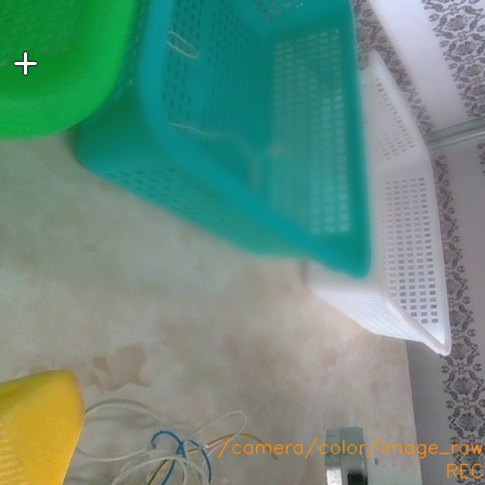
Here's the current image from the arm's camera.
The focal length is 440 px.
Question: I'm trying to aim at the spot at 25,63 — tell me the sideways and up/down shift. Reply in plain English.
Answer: For a straight-on approach to the spot at 25,63, shift the end effector 12.0 cm to the left and 5.6 cm up.

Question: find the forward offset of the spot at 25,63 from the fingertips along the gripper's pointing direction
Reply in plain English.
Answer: To be level with the spot at 25,63, the gripper must still advance 13.2 cm.

